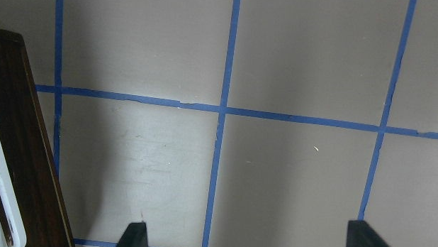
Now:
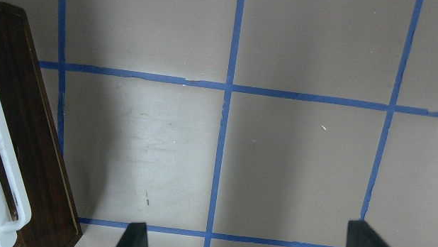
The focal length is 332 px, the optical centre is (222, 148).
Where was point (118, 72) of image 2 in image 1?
[113, 95]
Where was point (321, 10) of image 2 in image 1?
[312, 35]
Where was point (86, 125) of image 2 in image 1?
[82, 147]
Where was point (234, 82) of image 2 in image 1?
[228, 105]
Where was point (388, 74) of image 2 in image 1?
[378, 97]
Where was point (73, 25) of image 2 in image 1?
[69, 50]
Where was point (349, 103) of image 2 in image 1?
[341, 124]
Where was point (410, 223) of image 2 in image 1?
[403, 242]
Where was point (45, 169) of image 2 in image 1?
[40, 192]
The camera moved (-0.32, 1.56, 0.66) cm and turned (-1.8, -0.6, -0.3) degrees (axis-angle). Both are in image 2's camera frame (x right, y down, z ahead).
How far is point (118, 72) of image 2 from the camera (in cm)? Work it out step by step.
In image 1: (113, 95)
Lens distortion: small
With the camera's turn undone = (113, 95) rotated by (1.8, 0.6, 0.3) degrees = (117, 84)
Disparity in y = 84 - 72 = 12 px
Pixels from centre = 84 - 148 = -64 px
Depth = (focal length × move down - pixels from centre × move ahead) / disparity = (332 × 1.56 - (-64) × 0.66) / 12 = (517.92 - (-42.24)) / 12 = 560.16 / 12 = 46.7 cm
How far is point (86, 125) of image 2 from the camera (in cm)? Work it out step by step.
In image 1: (82, 147)
Lens distortion: small
With the camera's turn undone = (82, 147) rotated by (1.8, 0.6, 0.3) degrees = (86, 136)
Disparity in y = 136 - 125 = 11 px
Pixels from centre = 136 - 148 = -12 px
Depth = (focal length × move down - pixels from centre × move ahead) / disparity = (332 × 1.56 - (-12) × 0.66) / 11 = (517.92 - (-7.92)) / 11 = 525.84 / 11 = 47.8 cm
